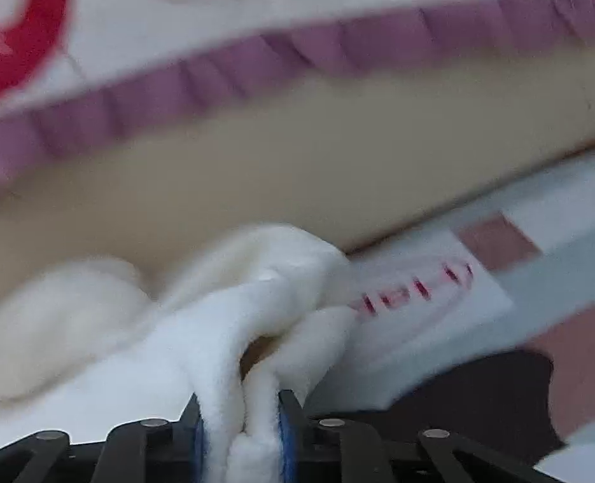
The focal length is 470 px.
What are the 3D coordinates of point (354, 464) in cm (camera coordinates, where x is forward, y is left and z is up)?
(7.7, -1.1, -3.9)

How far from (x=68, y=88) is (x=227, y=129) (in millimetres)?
126

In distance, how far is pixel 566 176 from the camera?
0.356 metres

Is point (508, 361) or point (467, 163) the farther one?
point (467, 163)

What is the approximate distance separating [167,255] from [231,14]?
0.204 meters

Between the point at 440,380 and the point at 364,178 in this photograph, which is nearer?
the point at 440,380

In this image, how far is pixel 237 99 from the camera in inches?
13.67

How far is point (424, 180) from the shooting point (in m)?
0.397

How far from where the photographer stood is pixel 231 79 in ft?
1.110

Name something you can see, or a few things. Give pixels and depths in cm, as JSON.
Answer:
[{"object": "dark cloth", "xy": [472, 402], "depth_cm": 22.7}]

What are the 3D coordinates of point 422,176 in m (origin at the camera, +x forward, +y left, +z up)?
(0.396, -0.108, 0.056)

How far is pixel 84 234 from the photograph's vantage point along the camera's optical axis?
14.69 inches

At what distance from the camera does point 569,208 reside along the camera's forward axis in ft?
1.058

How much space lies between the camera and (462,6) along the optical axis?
340 millimetres

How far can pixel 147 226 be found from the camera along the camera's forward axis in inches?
14.95

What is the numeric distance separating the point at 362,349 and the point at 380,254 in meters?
0.101

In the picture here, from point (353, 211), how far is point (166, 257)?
162 millimetres

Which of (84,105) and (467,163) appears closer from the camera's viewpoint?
(84,105)
